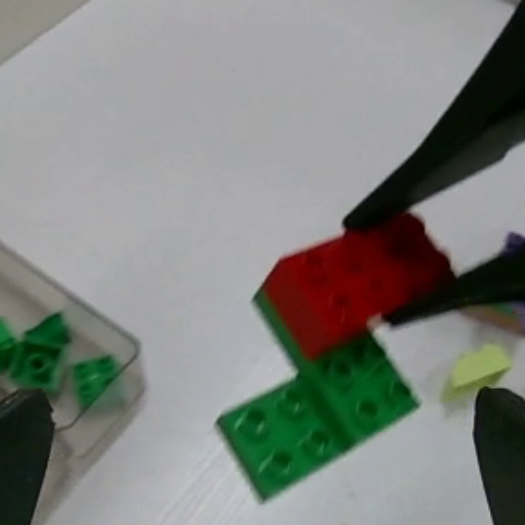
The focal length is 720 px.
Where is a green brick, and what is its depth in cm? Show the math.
Location: (281, 434)
Edges: (239, 460), (322, 411)
Size in pixels = sqrt((322 - 239)**2 + (460 - 411)**2) = 96 px
True size ~ 3.3 cm
Distance = focal length * true size / size in pixels = 720 * 3.3 / 96 = 24.8 cm
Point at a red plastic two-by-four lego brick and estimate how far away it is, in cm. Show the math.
Location: (334, 287)
Edges: (334, 239), (379, 314)
Size in pixels = sqrt((379 - 334)**2 + (314 - 239)**2) = 87 px
True size ~ 3.0 cm
Distance = focal length * true size / size in pixels = 720 * 3.0 / 87 = 24.8 cm
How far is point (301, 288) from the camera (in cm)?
23.0
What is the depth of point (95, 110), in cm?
63.8
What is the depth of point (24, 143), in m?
0.614
